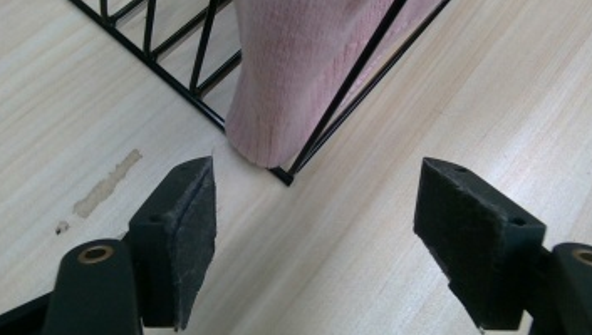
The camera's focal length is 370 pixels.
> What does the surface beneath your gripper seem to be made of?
Wood or wood-look laminate
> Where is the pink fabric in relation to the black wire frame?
Inside the black wire frame
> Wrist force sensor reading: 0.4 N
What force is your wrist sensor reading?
0.4 N
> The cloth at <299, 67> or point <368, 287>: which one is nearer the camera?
cloth at <299, 67>
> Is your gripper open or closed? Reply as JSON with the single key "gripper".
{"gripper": "open"}
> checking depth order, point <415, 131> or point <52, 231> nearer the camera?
point <52, 231>
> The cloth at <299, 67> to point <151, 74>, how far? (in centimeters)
10.8
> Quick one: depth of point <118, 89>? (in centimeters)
18.2
